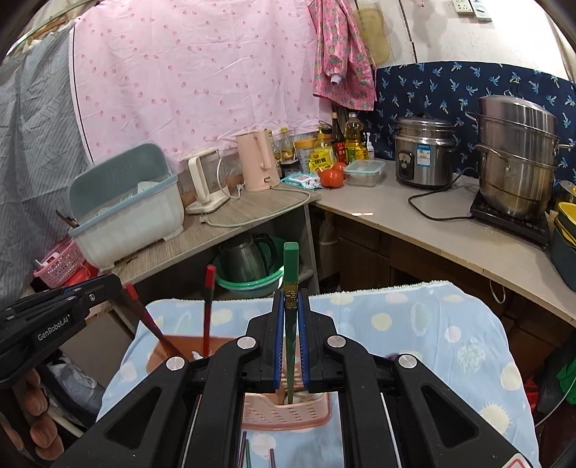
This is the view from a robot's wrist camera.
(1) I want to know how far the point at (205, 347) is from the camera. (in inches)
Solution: Relative to the camera, the point at (205, 347) sits at a depth of 8.5 inches.
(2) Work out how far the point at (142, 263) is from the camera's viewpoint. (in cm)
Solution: The point at (142, 263) appears at a camera distance of 57.5 centimetres.
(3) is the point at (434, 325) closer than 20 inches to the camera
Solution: Yes.
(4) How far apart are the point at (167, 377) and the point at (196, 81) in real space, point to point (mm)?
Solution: Going straight from the point at (167, 377) to the point at (196, 81) covers 1014 millimetres.
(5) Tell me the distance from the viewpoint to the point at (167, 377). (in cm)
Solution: The z-distance from the camera to the point at (167, 377) is 5.6 centimetres.
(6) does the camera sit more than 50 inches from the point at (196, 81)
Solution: No.
